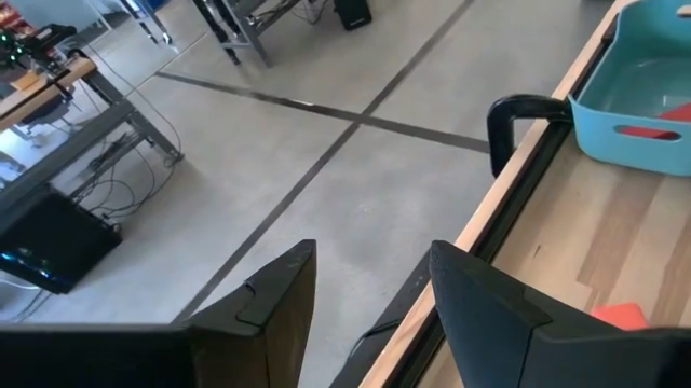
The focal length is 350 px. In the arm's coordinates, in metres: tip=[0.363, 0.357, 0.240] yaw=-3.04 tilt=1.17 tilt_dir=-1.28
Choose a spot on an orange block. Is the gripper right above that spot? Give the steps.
Orange block: at (622, 316)
Spot straight below the gripper: below the image
Gap right in the image ≈ 0.115 m
Gap up in the image ≈ 0.055 m
Image right, in the arm's axes = (cos(yaw), sin(yaw)) = (cos(-3.04), sin(-3.04)) = (-0.995, -0.101)
Image up, in the arm's axes = (-sin(yaw), cos(yaw)) = (0.101, -0.995)
Move = gap right · image right + gap up · image up = 0.115 · (-0.995, -0.101) + 0.055 · (0.101, -0.995) = (-0.109, -0.066) m
Target = tip + move = (0.363, 0.357) + (-0.109, -0.066) = (0.254, 0.291) m
Length of the move = √((-0.109)² + (-0.066)²) = 0.127 m
Lined up (within 0.02 m)? 0.127 ≥ 0.02, so no
